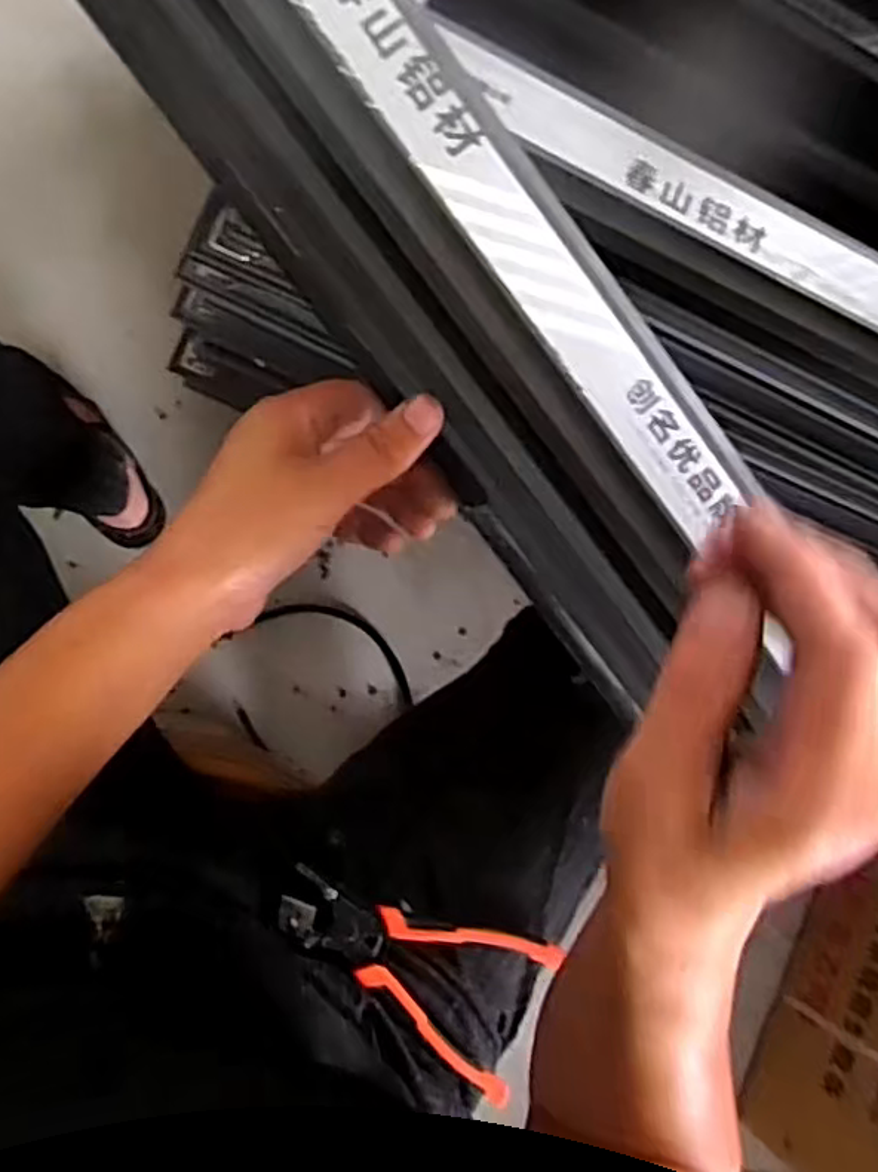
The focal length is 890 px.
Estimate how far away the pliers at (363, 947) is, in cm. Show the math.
Opposite edges: (291, 865), (556, 967)
Actual size parallel to the image plane ≈ 16.2 cm
Size in the image = √((556 − 291)² + (967 − 865)²) = 284 px
Distance from the camera = focal length × actual size / size in the image = 890 × 16.2 / 284 = 50.8 cm
